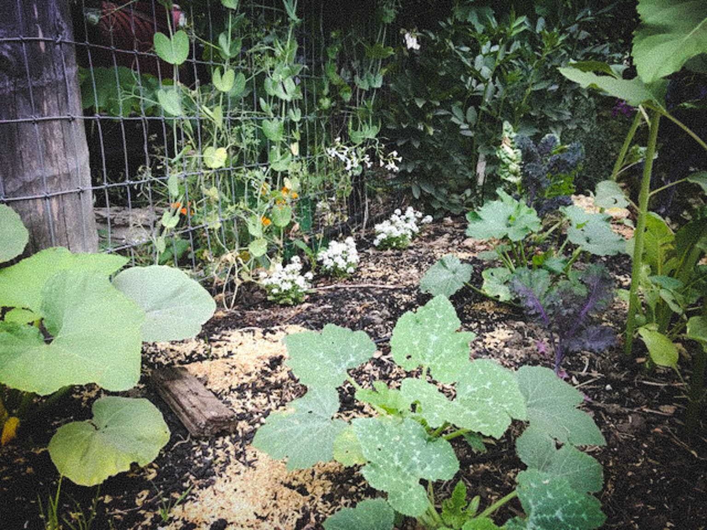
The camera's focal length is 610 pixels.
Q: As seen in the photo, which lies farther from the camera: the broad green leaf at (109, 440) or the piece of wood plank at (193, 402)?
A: the piece of wood plank
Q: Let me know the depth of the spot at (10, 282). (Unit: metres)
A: ~1.249 metres
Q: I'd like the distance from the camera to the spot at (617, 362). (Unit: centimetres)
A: ~155.7 centimetres
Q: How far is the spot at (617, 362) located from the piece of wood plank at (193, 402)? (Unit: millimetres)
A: ~1050 millimetres
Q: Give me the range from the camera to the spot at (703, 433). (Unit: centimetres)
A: ~131.0 centimetres
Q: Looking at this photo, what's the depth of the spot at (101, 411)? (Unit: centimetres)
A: ~120.8 centimetres
